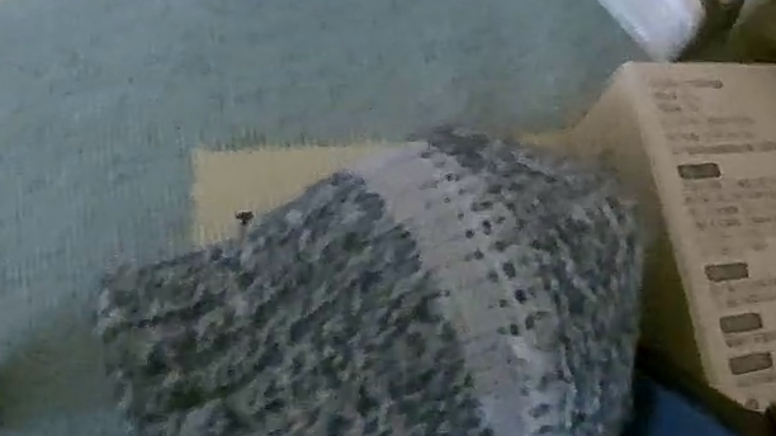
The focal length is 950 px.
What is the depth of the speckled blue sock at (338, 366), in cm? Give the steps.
Real span: about 7.2 cm
Endpoints: (129, 427), (640, 280)
Apparent span = sqrt((640 - 129)^2 + (427 - 280)^2) = 532 px
Depth = focal length * real span / apparent span = 950 * 7.2 / 532 = 12.9 cm
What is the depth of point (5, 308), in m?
0.15
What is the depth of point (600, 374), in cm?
11.5
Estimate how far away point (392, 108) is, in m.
0.18
